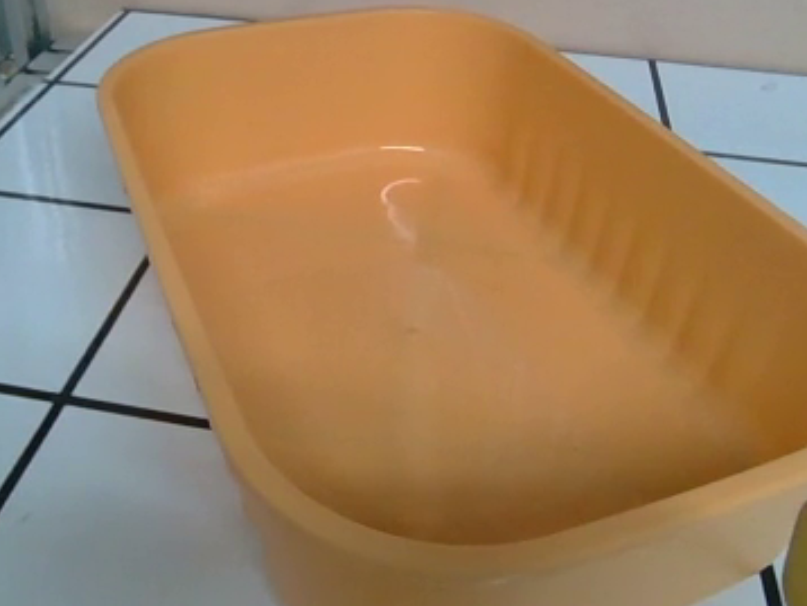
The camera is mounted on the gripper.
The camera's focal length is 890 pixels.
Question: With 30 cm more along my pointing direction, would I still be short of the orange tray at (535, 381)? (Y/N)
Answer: N.

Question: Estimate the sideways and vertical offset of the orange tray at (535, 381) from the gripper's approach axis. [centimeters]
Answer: 5.9 cm to the right and 9.4 cm down.

